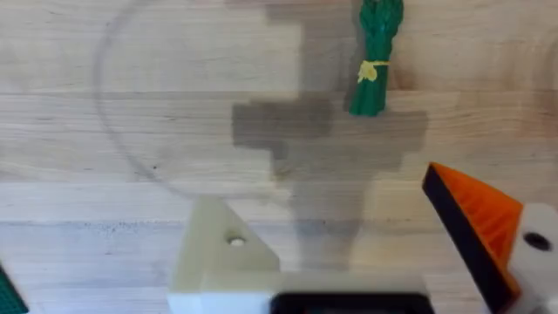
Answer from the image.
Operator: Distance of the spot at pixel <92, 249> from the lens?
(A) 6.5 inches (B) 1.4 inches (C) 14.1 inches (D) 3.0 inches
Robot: C
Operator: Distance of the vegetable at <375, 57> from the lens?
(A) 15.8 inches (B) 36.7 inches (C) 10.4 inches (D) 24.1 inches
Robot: C
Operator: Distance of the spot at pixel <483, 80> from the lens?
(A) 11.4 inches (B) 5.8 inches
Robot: A
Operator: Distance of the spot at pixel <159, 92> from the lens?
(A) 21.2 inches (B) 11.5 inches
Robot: B
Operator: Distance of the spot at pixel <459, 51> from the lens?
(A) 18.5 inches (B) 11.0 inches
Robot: B
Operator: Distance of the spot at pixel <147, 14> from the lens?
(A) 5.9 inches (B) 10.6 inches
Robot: B
